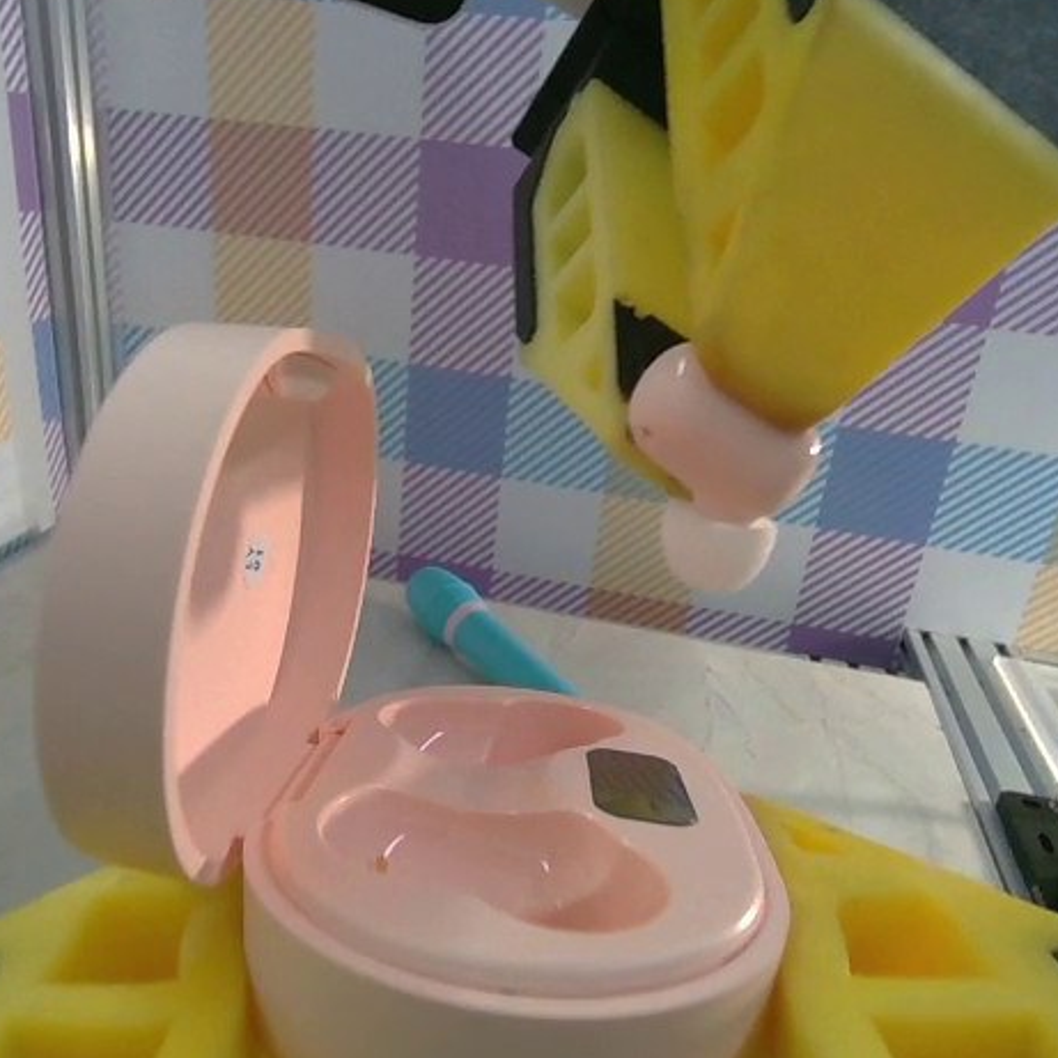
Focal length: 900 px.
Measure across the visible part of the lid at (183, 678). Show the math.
Actual size ≈ 4.0 cm
Opposite edges: (146, 868), (254, 328)
Size in the image = √((254 - 146)² + (868 - 328)²) = 551 px
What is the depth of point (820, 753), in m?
0.58
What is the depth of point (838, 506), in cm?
72.6
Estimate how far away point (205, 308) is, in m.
0.78
